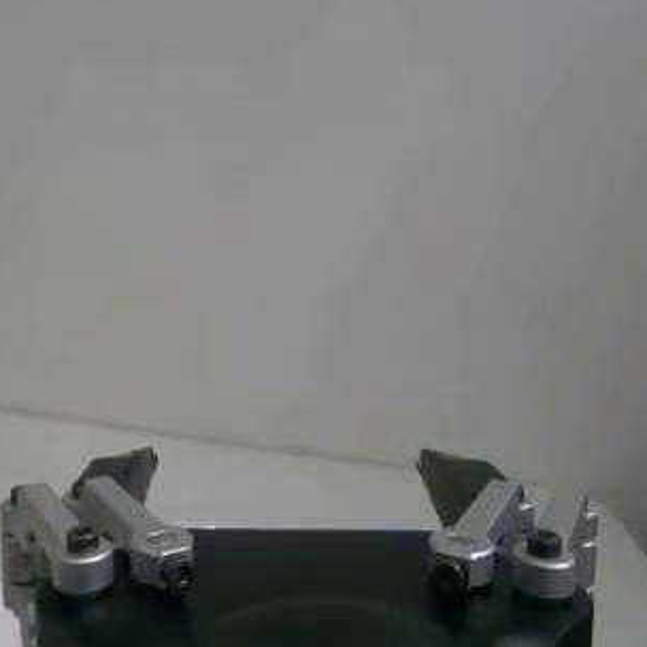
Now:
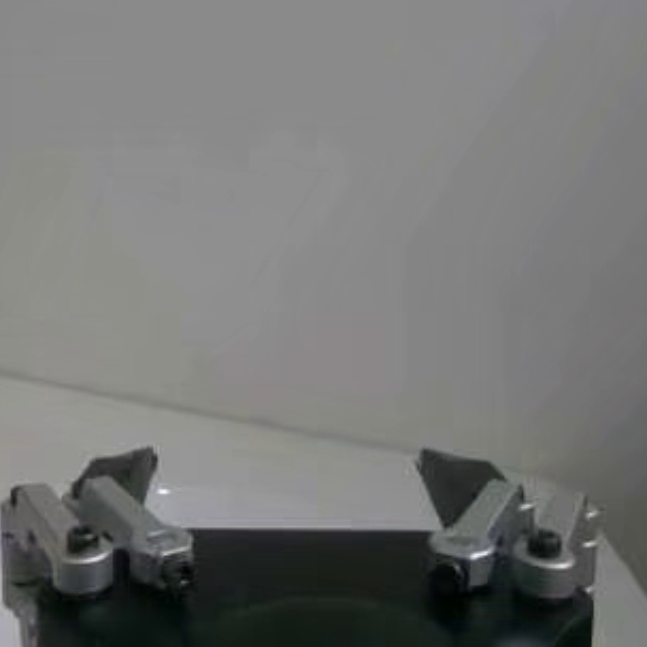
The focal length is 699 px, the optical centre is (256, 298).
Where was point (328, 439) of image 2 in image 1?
[365, 464]
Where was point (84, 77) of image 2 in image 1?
[105, 123]
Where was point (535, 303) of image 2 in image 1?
[564, 319]
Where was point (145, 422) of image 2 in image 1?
[185, 453]
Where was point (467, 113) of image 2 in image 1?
[484, 136]
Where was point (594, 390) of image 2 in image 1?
[630, 403]
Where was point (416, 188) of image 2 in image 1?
[437, 212]
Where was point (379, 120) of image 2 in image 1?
[398, 148]
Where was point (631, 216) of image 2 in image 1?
out of view
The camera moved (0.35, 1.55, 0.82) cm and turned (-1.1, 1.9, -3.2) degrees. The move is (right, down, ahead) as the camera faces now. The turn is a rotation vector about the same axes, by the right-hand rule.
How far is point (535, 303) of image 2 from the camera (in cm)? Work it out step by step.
In image 1: (564, 319)
Lens distortion: small
Without the rotation = (564, 319) rotated by (1.1, -1.9, 3.2) degrees = (535, 322)
Disparity in y = 322 - 303 = 19 px
Pixels from centre = 322 - 298 = 24 px
Depth = (focal length × move down - pixels from centre × move ahead) / disparity = (699 × 1.55 - 24 × 0.82) / 19 = (1083.45 - 19.68) / 19 = 1063.77 / 19 = 56.0 cm
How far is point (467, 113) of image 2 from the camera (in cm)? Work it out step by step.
In image 1: (484, 136)
Lens distortion: small
Without the rotation = (484, 136) rotated by (1.1, -1.9, 3.2) degrees = (469, 136)
Disparity in y = 136 - 113 = 23 px
Pixels from centre = 136 - 298 = -162 px
Depth = (focal length × move down - pixels from centre × move ahead) / disparity = (699 × 1.55 - (-162) × 0.82) / 23 = (1083.45 - (-132.84)) / 23 = 1216.29 / 23 = 52.9 cm
